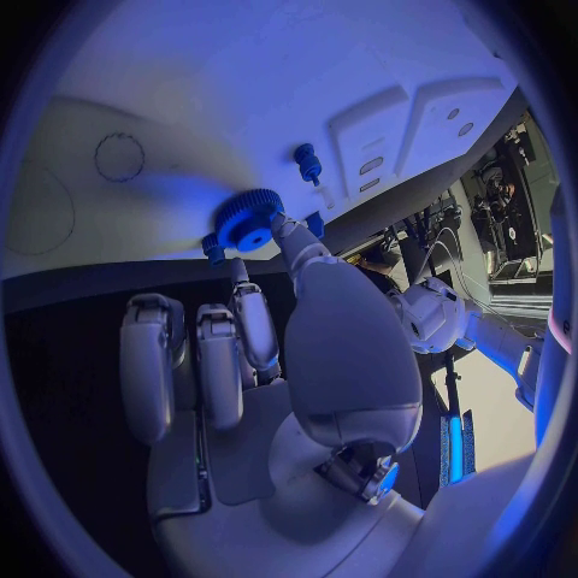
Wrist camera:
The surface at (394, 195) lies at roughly 232 millimeters from the camera.
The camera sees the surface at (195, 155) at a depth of 62 millimeters.
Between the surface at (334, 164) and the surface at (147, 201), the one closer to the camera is the surface at (147, 201).
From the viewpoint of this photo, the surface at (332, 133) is 78 millimeters away.
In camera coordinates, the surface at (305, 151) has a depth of 87 millimeters.
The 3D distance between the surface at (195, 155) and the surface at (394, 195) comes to 303 millimeters.
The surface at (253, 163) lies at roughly 85 millimeters from the camera.
